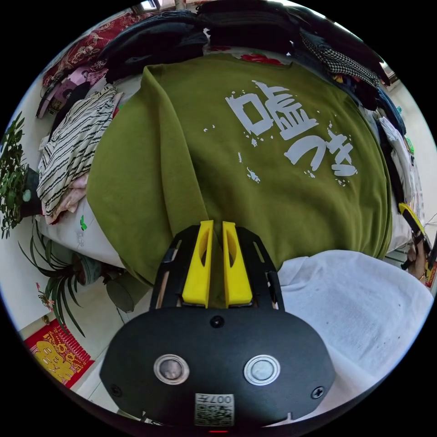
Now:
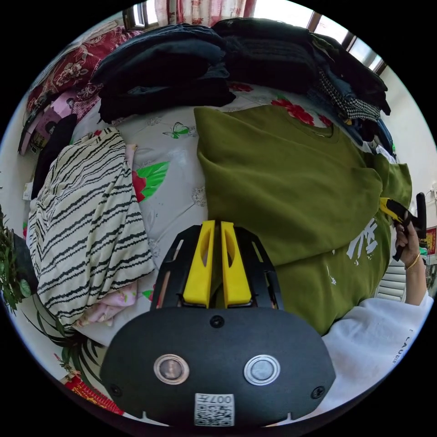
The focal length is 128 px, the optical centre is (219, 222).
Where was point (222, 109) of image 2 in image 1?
[187, 62]
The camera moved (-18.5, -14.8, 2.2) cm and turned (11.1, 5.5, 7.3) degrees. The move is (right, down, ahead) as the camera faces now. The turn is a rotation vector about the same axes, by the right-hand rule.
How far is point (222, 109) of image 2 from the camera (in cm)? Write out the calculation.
In image 1: (187, 62)
Lens distortion: too large to triangulate
Depth by eye ≈ 24.2 cm
